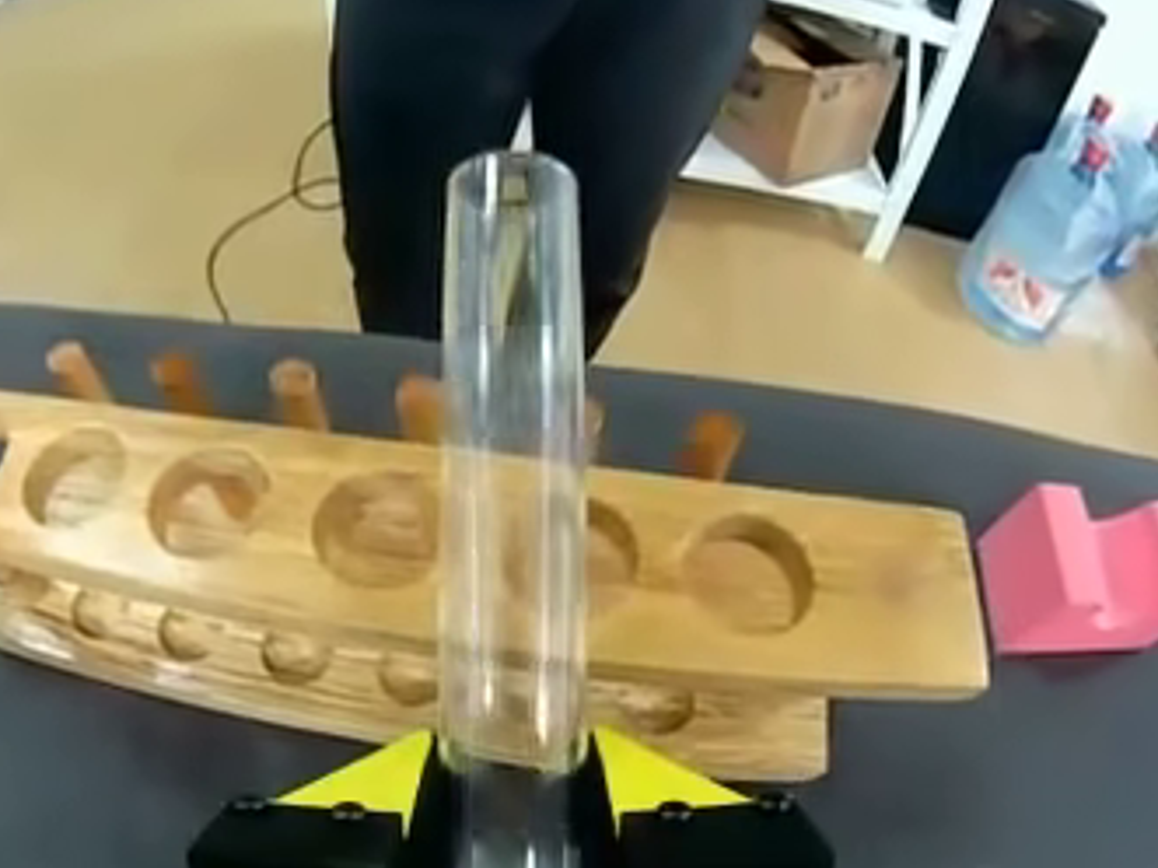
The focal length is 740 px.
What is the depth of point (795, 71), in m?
1.09
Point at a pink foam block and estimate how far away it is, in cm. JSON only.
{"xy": [1068, 579], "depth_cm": 17.0}
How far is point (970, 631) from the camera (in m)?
0.11
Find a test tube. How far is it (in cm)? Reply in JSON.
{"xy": [509, 589], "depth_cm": 9.8}
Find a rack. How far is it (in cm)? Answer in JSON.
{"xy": [869, 194], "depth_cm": 135.7}
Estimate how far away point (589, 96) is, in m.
0.57
